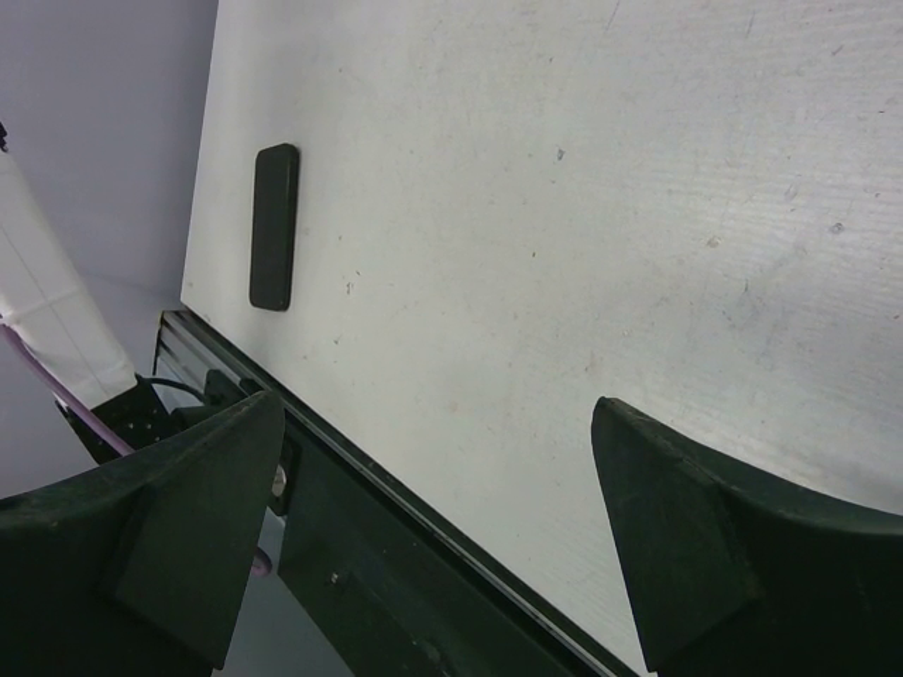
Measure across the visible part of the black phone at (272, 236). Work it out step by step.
Actual size ≈ 14.4 cm
Opposite edges: (267, 308), (279, 146)
Size in pixels = sqrt((279 - 267)^2 + (308 - 146)^2) = 162 px
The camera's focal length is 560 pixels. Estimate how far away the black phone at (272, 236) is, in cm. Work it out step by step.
Distance from the camera = focal length * actual size / size in pixels = 560 * 14.4 / 162 = 49.8 cm
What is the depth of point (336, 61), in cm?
44.1
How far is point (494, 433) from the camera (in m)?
0.31
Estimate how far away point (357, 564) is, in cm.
40.5
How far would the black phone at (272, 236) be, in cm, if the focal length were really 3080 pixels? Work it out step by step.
Distance from the camera = focal length * actual size / size in pixels = 3080 * 14.4 / 162 = 273.8 cm
